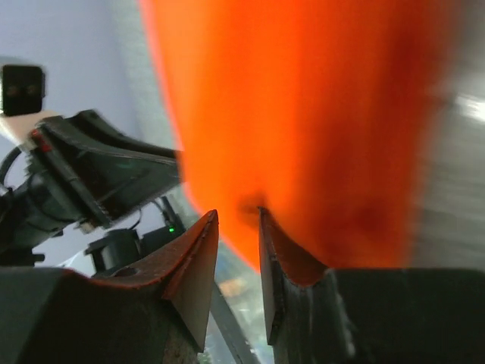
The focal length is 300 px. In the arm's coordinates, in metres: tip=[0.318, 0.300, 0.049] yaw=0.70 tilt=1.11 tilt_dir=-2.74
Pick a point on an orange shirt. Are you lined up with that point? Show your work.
Orange shirt: pixel (301, 102)
Spot straight below the gripper: (252, 212)
Gap right in the image ≈ 0.017 m
Gap up in the image ≈ 0.062 m
Image right, in the arm's axes = (cos(yaw), sin(yaw)) = (cos(0.70), sin(0.70)) = (0.765, 0.644)
Image up, in the arm's axes = (-sin(yaw), cos(yaw)) = (-0.644, 0.765)
Move = gap right × image right + gap up × image up = 0.017 × (0.765, 0.644) + 0.062 × (-0.644, 0.765) = (-0.027, 0.058) m
Goal = tip + move = (0.318, 0.300) + (-0.027, 0.058) = (0.291, 0.358) m
Distance to move = √((-0.027)² + 0.058²) = 0.064 m
Lined up (within 0.02 m)? 0.064 ≥ 0.02, so no
